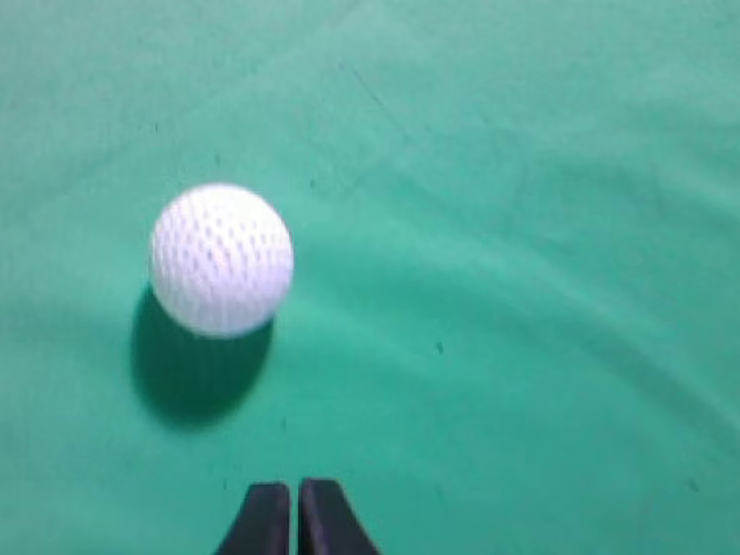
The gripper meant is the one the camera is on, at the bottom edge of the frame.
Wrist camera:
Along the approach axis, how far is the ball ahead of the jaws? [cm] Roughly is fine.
9 centimeters

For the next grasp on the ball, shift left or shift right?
Left

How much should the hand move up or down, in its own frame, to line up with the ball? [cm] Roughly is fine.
Up by 3 centimeters

